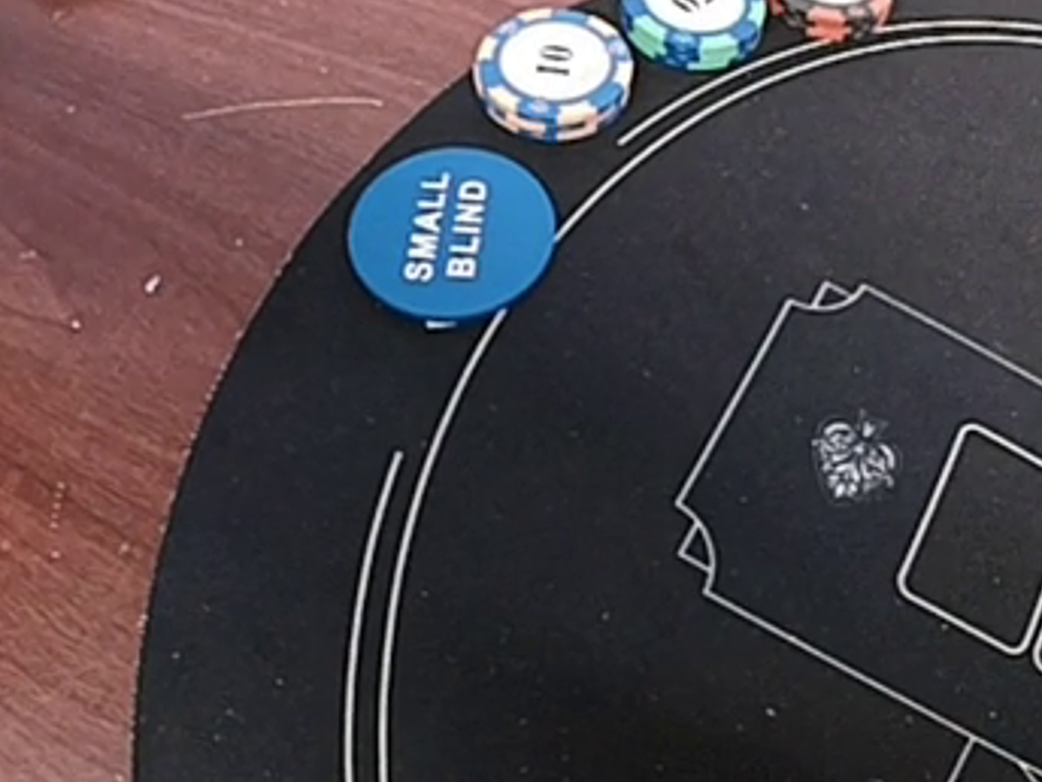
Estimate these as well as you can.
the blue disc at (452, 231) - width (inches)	2
